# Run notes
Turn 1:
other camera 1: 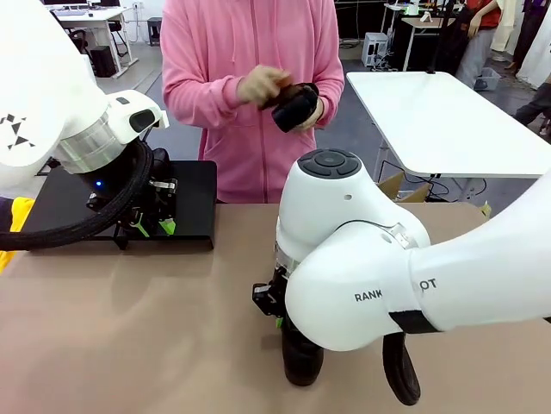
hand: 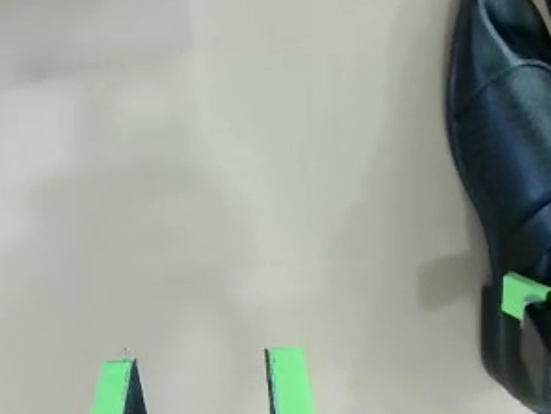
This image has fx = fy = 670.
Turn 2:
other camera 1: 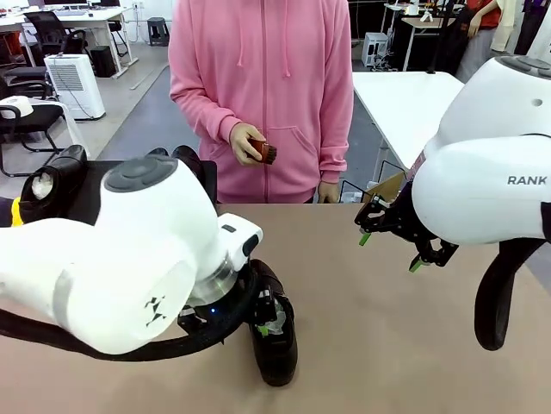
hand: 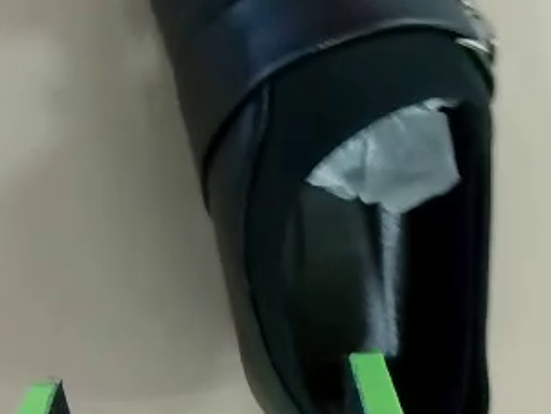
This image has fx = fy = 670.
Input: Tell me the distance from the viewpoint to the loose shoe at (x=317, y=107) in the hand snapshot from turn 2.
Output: 137 mm
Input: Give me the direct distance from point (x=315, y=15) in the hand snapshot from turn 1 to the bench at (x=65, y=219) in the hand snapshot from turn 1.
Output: 186 mm
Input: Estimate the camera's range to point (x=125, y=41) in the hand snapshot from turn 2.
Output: 210 mm
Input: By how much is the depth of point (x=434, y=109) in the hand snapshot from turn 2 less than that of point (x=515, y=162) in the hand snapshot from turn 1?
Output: 219 mm
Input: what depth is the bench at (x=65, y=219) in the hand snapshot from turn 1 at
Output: 358 mm
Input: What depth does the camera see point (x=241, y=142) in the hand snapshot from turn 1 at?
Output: 379 mm
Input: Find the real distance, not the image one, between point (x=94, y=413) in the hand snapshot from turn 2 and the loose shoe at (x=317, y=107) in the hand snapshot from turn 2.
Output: 160 mm
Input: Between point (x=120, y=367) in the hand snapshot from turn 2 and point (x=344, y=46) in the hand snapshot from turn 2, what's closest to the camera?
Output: point (x=344, y=46) in the hand snapshot from turn 2
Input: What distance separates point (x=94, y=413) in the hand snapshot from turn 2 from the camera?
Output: 238 mm
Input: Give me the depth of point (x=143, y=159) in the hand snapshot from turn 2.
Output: 221 mm
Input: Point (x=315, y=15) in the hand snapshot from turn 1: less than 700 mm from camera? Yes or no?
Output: yes
